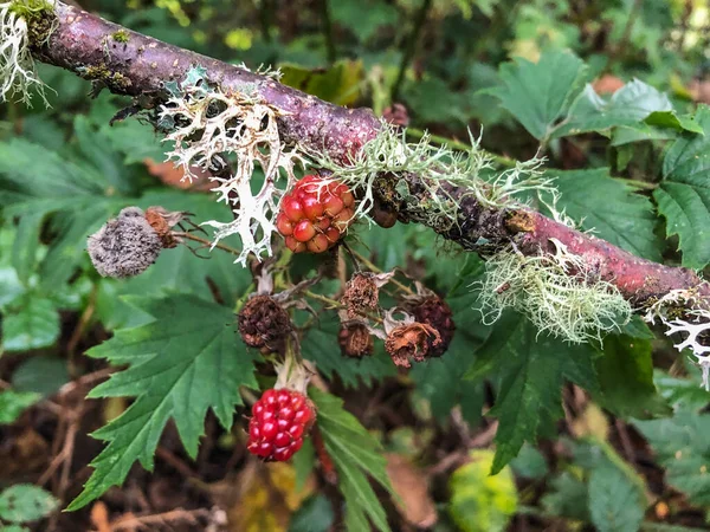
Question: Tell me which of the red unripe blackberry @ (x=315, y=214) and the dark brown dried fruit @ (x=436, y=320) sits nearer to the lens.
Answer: red unripe blackberry

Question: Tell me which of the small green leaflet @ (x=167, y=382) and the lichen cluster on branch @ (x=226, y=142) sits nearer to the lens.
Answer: lichen cluster on branch

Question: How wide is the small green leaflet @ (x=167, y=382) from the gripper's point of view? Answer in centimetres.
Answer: 3.3

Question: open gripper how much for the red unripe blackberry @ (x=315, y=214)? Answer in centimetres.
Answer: 1.4

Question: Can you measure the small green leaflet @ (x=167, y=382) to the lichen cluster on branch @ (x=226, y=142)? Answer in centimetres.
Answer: 6.4

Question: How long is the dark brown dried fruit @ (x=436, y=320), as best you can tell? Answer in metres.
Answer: 0.011

